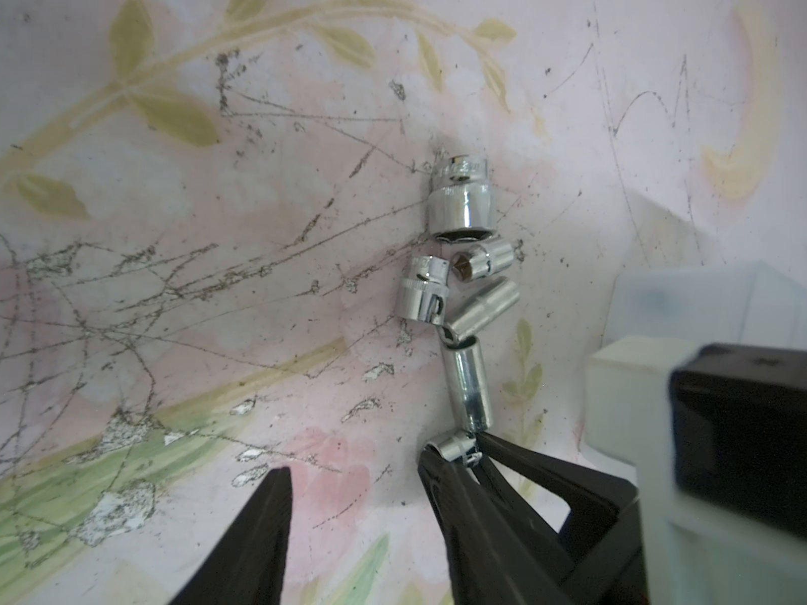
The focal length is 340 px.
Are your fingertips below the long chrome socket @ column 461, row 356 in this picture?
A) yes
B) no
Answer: A
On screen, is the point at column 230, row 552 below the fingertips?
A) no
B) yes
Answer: B
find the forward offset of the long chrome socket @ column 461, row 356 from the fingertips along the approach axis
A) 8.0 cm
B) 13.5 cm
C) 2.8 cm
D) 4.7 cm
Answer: A
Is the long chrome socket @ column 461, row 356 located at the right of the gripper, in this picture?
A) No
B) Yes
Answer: B
